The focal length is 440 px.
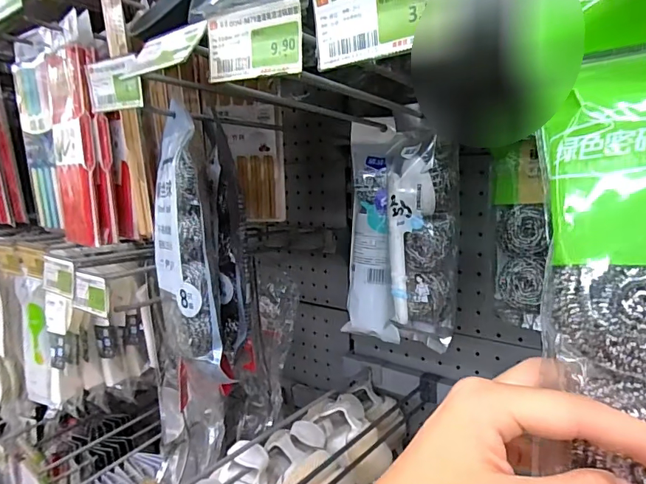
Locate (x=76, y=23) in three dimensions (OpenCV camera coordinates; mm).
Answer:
(-285, -252, 507)

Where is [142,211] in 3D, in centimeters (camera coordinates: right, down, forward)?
(-19.9, -3.4, 48.2)

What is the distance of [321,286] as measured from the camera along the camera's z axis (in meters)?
0.85

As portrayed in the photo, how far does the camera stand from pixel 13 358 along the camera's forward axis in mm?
798

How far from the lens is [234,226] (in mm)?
445

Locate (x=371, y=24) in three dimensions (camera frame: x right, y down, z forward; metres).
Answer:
(0.025, -0.114, 0.229)

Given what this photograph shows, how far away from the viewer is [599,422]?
0.497 feet

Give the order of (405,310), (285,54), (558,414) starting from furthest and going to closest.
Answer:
(405,310)
(285,54)
(558,414)

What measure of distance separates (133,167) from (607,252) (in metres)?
0.44

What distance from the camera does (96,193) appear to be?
0.55 metres

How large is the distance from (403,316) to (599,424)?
0.35 m

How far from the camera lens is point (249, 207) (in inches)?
25.96

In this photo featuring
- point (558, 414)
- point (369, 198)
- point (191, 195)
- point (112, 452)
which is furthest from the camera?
point (112, 452)

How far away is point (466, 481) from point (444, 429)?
20 mm

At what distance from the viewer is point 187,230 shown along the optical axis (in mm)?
407

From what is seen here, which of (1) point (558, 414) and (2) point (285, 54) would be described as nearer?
(1) point (558, 414)

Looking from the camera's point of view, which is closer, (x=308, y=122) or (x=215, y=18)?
(x=215, y=18)

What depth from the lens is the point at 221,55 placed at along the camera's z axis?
29.2 centimetres

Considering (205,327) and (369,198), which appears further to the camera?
(369,198)

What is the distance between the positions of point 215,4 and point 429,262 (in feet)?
1.04

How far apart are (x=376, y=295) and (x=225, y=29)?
0.36 meters

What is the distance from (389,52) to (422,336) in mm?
361

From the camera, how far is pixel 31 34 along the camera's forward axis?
0.63 metres
